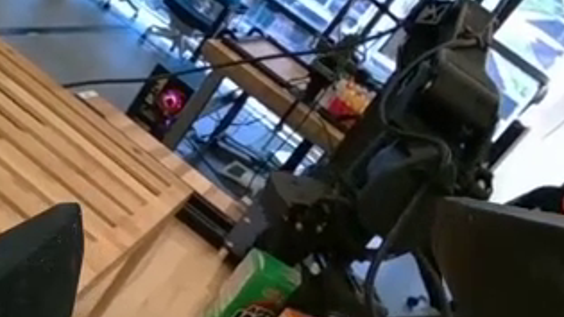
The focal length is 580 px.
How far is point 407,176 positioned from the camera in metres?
0.47

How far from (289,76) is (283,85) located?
12.7cm

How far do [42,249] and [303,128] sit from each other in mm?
1989

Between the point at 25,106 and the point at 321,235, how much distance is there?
0.28m

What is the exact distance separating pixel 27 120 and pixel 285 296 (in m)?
0.29

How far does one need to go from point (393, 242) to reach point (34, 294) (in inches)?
16.19

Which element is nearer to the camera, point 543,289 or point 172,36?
point 543,289

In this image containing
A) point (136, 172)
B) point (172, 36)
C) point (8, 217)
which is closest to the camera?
point (8, 217)

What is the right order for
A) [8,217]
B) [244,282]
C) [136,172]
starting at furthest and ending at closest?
[244,282] > [136,172] > [8,217]

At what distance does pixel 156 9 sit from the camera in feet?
14.11

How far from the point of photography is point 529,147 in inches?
178.08

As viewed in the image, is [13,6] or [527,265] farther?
[13,6]

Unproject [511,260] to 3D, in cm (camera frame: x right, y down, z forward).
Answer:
(3.3, 1.5, 9.0)

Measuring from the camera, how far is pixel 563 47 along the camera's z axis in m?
4.55

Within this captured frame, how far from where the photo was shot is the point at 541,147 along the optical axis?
4468 millimetres

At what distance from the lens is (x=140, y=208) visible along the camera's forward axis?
395 mm

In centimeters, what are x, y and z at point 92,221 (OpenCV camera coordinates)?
(-11.6, 3.8, 34.2)

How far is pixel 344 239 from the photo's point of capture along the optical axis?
53.8 centimetres

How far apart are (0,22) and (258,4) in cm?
193.8

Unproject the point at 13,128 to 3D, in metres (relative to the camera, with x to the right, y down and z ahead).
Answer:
(-0.181, -0.020, 0.369)

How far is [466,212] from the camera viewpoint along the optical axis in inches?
3.92

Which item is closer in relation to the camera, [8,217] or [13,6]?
[8,217]

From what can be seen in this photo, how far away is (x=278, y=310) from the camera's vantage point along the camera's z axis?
55.8cm
